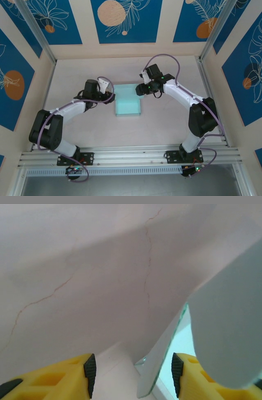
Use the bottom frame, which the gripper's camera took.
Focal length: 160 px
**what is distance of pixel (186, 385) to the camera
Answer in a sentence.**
Pixel (186, 385) sits about 7.1cm away.

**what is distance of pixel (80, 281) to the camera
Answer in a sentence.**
Pixel (80, 281) sits about 21.3cm away.

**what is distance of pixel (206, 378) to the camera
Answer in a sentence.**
Pixel (206, 378) sits about 6.8cm away.

